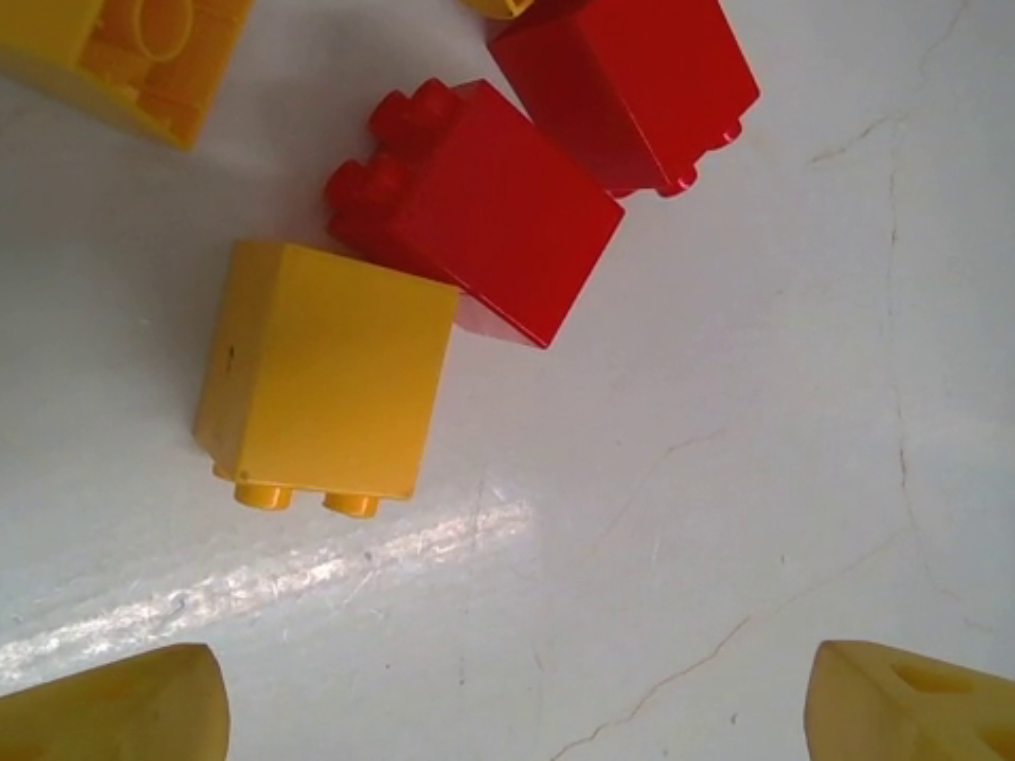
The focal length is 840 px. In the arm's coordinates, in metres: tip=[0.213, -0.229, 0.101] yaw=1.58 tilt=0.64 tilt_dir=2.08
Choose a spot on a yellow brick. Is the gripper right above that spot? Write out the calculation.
Yellow brick: at (327, 374)
Where the gripper would land: (278, 498)
Gap right in the picture ~ 0.000 m
Gap up in the picture ~ 0.029 m
Picture right, in the arm's axes = (cos(yaw), sin(yaw)) = (cos(1.58), sin(1.58)) = (-0.009, 1.000)
Picture up, in the arm's axes = (-sin(yaw), cos(yaw)) = (-1.000, -0.009)
Move = gap right * picture right + gap up * picture up = 0.000 * (-0.009, 1.000) + 0.029 * (-1.000, -0.009) = (-0.029, 0.000) m
Goal = tip + move = (0.213, -0.229) + (-0.029, 0.000) = (0.184, -0.229) m
Distance to move = sqrt((-0.029)**2 + 0.000**2) = 0.029 m
Lined up (within 0.02 m)? 0.029 >= 0.02, so no
